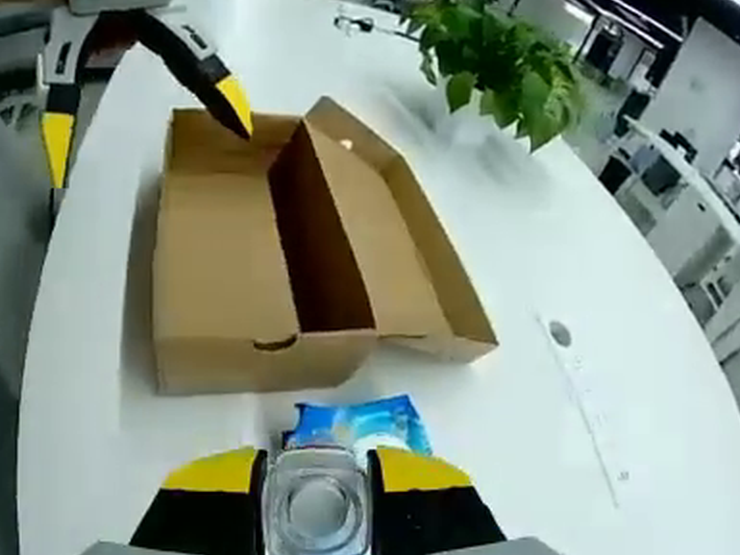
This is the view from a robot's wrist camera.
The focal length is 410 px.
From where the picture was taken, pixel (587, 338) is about 51.6 cm away.
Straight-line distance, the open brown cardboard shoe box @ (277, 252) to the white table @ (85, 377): 22.8 cm.
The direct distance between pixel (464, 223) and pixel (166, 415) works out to 46.3 cm.
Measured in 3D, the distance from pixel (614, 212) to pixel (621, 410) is 60.9 cm.
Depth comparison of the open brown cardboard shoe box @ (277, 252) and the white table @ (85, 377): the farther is the open brown cardboard shoe box.
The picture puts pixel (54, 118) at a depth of 17.2 cm.
